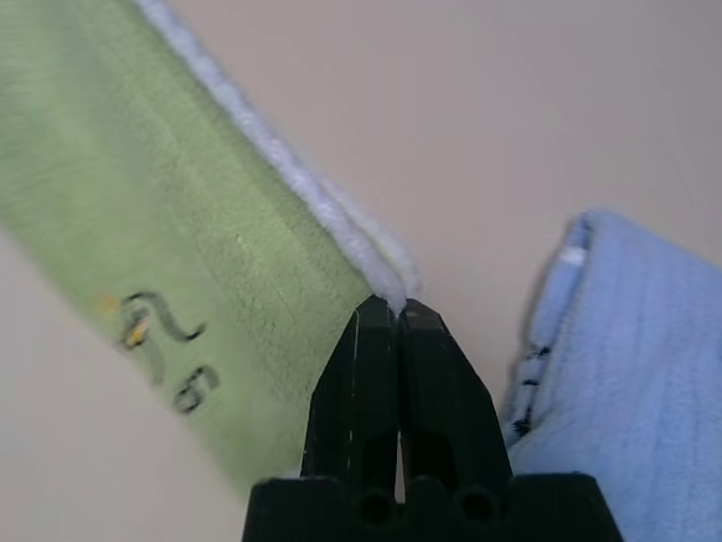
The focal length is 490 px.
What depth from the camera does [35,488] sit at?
16.8 centimetres

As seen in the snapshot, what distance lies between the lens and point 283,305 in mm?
167

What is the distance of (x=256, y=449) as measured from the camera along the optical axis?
6.53 inches

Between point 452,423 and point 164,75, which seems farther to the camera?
point 164,75

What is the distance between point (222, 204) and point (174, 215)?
17 millimetres

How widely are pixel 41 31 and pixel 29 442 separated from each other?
151mm

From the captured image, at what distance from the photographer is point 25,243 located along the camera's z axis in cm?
16.8

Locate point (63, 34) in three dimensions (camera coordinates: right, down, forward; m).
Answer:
(-0.110, -0.088, 0.176)

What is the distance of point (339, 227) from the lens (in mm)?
169

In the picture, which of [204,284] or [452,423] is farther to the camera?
[204,284]

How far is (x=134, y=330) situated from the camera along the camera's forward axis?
165 millimetres

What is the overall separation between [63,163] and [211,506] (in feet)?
0.453

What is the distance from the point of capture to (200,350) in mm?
166

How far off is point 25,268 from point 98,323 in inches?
1.84

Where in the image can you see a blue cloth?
(644, 383)

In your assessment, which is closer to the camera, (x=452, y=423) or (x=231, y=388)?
(x=452, y=423)

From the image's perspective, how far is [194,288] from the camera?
167 millimetres

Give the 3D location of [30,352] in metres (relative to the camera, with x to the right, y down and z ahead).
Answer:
(-0.126, 0.031, 0.180)
